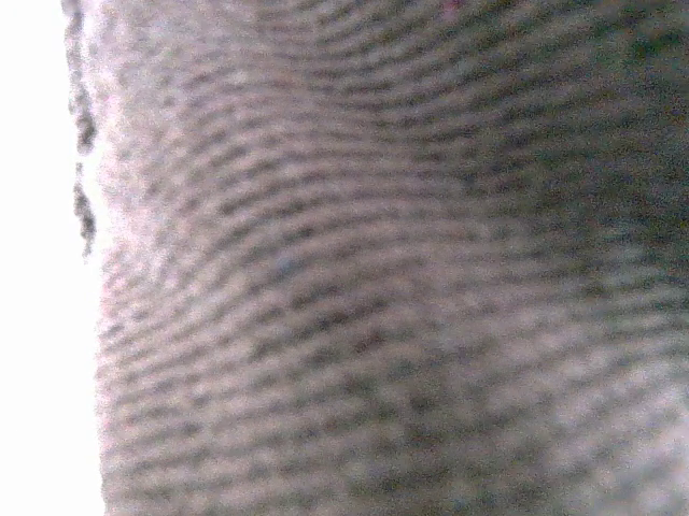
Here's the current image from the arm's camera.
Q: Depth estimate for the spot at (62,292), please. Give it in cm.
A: ~5.1cm
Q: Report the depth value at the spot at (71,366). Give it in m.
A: ~0.052m
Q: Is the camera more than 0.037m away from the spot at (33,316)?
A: yes
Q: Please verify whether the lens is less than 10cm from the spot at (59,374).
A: yes
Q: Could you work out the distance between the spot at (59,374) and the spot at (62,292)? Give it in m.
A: ~0.011m
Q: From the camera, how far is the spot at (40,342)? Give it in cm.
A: ~5.2cm
